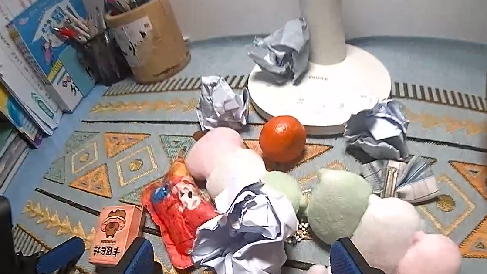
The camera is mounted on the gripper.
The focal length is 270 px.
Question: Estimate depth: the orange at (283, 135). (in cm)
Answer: 21.0

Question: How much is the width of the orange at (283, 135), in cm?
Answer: 3.8

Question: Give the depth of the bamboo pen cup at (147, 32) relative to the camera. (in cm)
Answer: 31.4

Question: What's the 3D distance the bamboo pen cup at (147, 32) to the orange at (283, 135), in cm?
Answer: 24.6

